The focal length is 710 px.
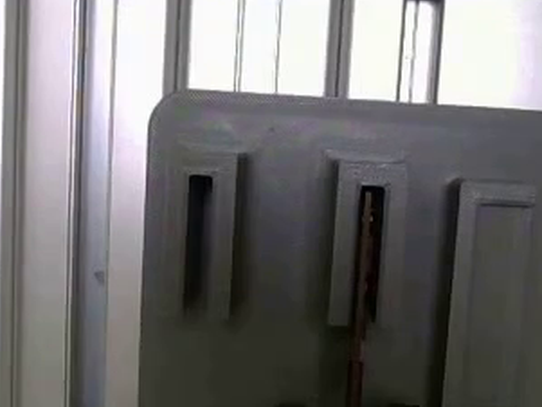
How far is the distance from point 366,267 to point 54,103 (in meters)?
0.087

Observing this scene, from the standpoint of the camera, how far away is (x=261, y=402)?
17.2cm

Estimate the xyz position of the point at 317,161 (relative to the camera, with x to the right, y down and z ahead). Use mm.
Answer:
(11, -10, 167)

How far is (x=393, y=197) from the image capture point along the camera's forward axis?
15.8 cm

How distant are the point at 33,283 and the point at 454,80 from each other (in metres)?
0.117

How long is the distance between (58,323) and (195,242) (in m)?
0.045

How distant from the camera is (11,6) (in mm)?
179

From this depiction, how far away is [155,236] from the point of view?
0.164 m

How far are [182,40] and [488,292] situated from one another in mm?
95

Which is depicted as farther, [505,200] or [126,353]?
[126,353]

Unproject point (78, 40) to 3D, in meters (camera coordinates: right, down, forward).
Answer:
(-0.047, -0.040, 0.177)

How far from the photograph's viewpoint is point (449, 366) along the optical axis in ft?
0.534

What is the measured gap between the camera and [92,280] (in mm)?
181

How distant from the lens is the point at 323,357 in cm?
17.0

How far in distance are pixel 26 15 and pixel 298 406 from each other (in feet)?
0.375

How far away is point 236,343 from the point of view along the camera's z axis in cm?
17.1

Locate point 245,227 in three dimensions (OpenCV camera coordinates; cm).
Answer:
(-0.6, 0.6, 16.9)

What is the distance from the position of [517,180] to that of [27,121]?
120mm

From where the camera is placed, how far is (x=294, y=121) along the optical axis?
0.168 m
